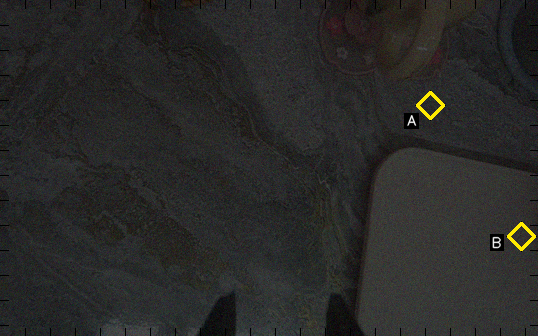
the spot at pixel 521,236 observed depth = 0.29 m
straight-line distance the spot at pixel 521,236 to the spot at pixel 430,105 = 0.14 m
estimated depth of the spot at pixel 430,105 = 0.28 m
